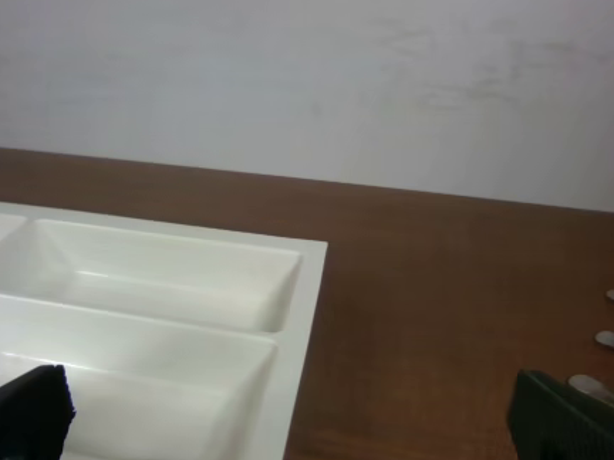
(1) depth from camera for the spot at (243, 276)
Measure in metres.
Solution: 0.387 m
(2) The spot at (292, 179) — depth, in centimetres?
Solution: 63.1 cm
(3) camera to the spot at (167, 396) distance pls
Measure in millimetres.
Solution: 301 mm
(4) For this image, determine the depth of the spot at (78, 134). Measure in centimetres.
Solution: 65.0 cm
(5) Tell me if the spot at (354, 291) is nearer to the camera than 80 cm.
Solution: Yes
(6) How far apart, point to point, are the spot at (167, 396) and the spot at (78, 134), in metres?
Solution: 0.491 m
